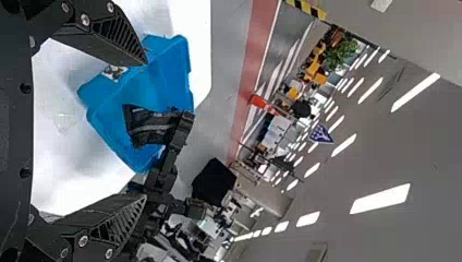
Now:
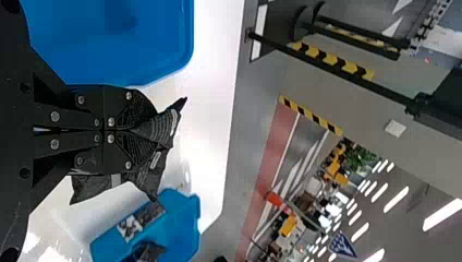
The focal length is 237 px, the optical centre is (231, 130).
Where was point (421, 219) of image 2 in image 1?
[390, 104]
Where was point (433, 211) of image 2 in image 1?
[402, 94]
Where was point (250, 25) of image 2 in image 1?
out of view
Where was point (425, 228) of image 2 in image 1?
[393, 110]
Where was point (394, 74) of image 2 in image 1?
out of view
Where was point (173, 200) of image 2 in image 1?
[157, 43]
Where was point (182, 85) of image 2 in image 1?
out of view
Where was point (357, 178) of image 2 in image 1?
[335, 78]
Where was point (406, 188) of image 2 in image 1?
[381, 78]
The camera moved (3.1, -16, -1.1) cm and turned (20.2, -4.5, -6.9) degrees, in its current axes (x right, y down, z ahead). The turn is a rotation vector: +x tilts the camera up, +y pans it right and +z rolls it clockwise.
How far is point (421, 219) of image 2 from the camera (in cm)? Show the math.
Same point in image 1: (390, 104)
Lens distortion: small
Without the rotation = (390, 104) rotated by (-20.2, 4.5, 6.9) degrees = (423, 213)
Shift in y = 213 − 219 = -6 px, too small to triangulate
Depth ≈ 444.4 cm
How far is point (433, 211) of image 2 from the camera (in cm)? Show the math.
Same point in image 1: (402, 94)
Lens distortion: small
Without the rotation = (402, 94) rotated by (-20.2, 4.5, 6.9) degrees = (435, 203)
Shift in y = 203 − 211 = -8 px, too small to triangulate
Depth ≈ 427.5 cm
